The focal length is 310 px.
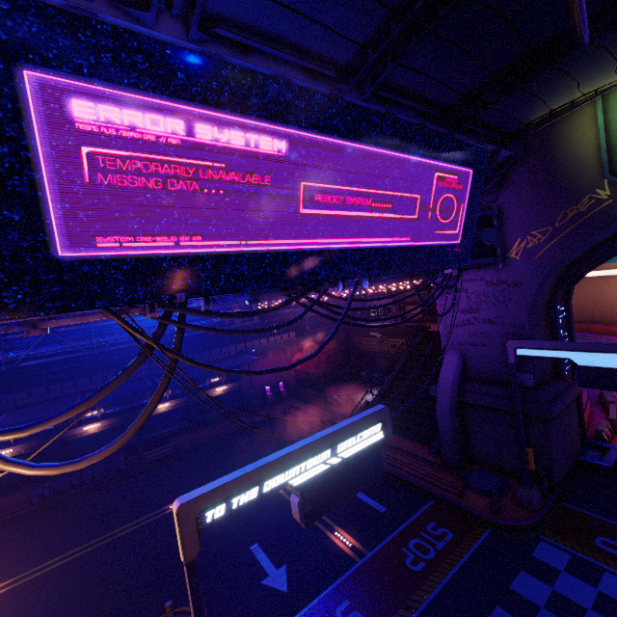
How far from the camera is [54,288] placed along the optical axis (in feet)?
16.5

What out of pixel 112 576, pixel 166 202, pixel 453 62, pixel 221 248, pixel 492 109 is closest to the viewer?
pixel 166 202

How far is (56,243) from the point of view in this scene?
4.89 m

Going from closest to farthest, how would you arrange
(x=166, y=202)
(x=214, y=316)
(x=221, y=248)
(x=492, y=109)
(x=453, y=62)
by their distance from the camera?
(x=166, y=202) < (x=221, y=248) < (x=214, y=316) < (x=453, y=62) < (x=492, y=109)

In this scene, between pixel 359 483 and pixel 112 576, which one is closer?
pixel 359 483

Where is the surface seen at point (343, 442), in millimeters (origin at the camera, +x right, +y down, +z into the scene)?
(827, 3161, 7250)

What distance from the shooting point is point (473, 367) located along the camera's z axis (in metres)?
16.9

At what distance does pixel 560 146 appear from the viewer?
1263cm

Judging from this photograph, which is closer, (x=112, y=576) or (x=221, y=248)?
(x=221, y=248)

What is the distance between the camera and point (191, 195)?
19.2ft

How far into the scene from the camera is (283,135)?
6.62 metres

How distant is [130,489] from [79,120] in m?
22.2

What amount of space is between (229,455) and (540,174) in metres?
24.4

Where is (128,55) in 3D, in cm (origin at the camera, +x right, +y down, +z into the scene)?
(-281, -395, 482)

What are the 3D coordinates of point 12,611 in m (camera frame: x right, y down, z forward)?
(-11.63, 11.89, 12.10)

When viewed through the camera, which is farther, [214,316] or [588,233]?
[588,233]

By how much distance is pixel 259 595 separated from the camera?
11.3 metres

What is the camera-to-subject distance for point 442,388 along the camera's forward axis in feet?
56.3

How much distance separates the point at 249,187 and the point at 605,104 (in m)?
13.5

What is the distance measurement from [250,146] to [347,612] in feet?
46.7

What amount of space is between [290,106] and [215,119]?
1.73m

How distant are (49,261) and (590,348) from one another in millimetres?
15722

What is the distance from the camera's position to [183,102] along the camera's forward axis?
5.40 metres
